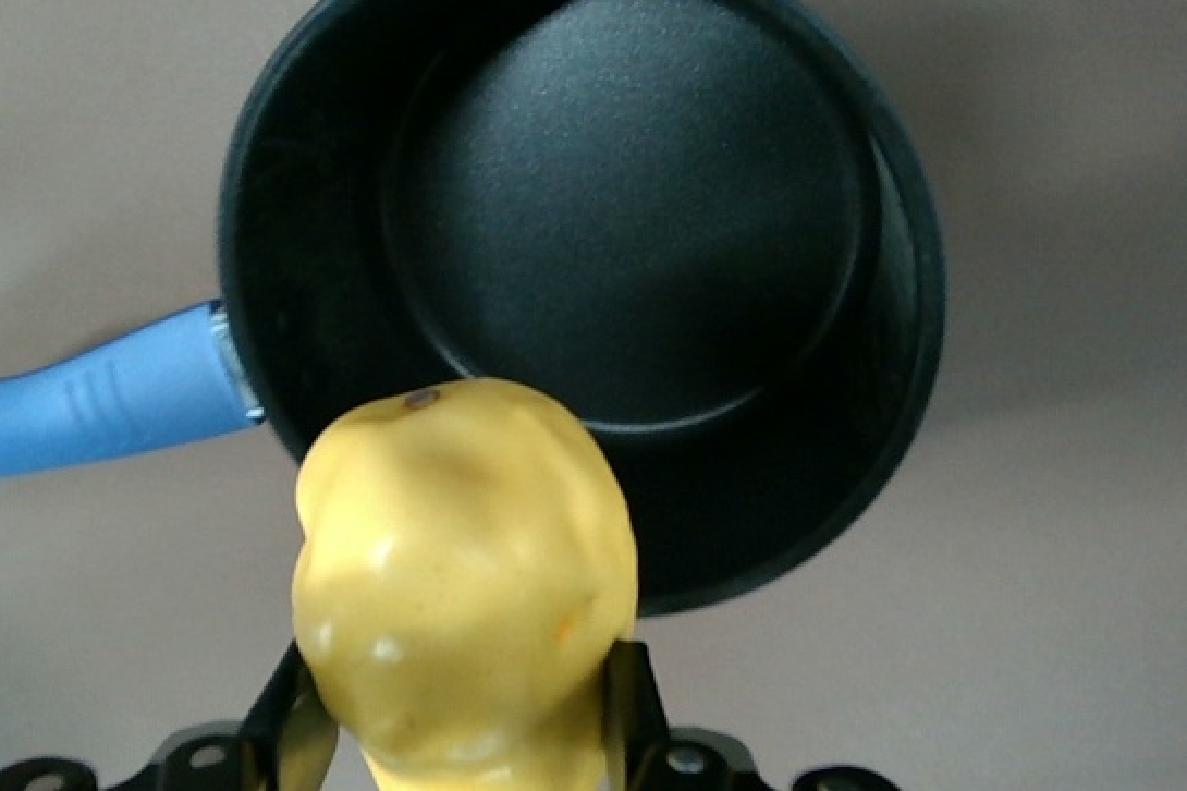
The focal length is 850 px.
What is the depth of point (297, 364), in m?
0.241
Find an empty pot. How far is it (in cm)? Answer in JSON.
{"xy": [634, 197], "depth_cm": 25.0}
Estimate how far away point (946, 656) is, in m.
0.305
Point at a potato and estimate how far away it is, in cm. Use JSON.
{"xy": [464, 611], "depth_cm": 12.9}
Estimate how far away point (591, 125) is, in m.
0.244
